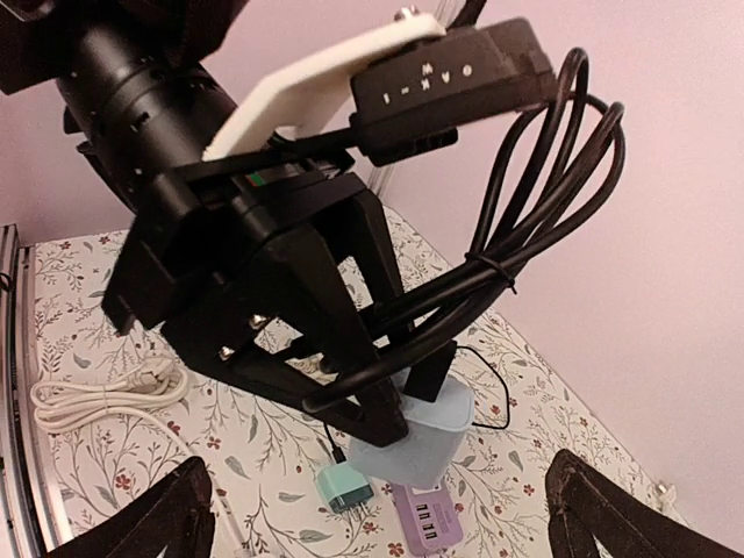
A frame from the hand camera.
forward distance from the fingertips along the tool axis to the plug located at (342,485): 0.167 meters.
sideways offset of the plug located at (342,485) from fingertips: Left by 0.030 meters.
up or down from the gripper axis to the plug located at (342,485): Down.
